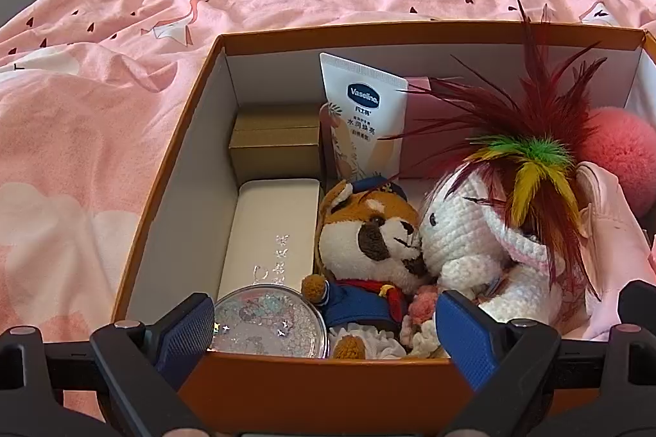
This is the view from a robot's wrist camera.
Suppose a robot must pull the white crocheted bunny at (474, 241), not push it, so it ends up further off-centre in the image. Which side of the white crocheted bunny at (474, 241) should the gripper hold, left or right?

Right

Which is nearer the right edge of the frame, the Vaseline tube at (368, 119) or the white crocheted bunny at (474, 241)?

The white crocheted bunny

If you extend the line from the round glitter compact at (271, 321) through the plush raccoon at (371, 235) beyond the plush raccoon at (371, 235), does it keep heading left or right horizontally?

Right

